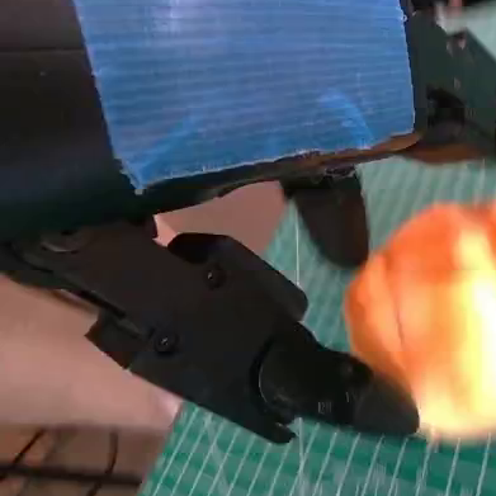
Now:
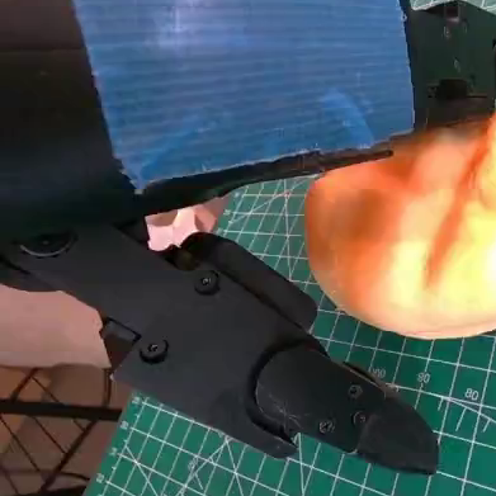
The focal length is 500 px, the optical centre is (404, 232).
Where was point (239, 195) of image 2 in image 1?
hidden
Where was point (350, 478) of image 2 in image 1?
out of view
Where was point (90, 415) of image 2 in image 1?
[97, 476]
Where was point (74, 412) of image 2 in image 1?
[81, 472]
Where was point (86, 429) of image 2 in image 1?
[91, 491]
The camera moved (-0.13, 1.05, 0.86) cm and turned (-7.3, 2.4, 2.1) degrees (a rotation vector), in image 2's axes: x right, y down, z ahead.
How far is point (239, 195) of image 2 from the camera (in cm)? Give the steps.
Match in image 1: hidden, so can't triangulate
Depth ≈ 24.0 cm
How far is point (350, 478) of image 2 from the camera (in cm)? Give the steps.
Match in image 1: out of view, so can't triangulate
Depth ≈ 14.4 cm
